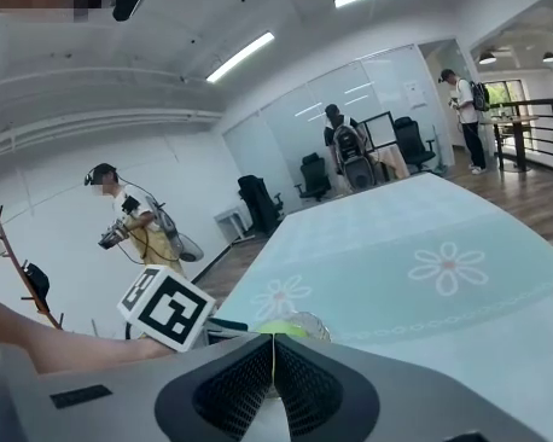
Query: I need the depth offset of the spot at pixel column 215, row 145 relative to the spot at pixel column 295, row 94, please. Round it.
Result: approx. 0.7 m
Query: Let me know the depth of the spot at pixel column 301, row 122. Round it.
Result: approx. 3.5 m
Query: So how far is the spot at pixel column 295, row 94 from the spot at pixel column 397, row 329? Round it.
Result: approx. 4.1 m
Query: In three-dimensional space, how far apart are the spot at pixel column 283, row 133 and the spot at pixel column 301, row 122? Round it.
Result: approx. 0.4 m
Query: For the spot at pixel column 283, row 133 and the spot at pixel column 397, row 329, whose distance to the camera is larger?
Result: the spot at pixel column 283, row 133
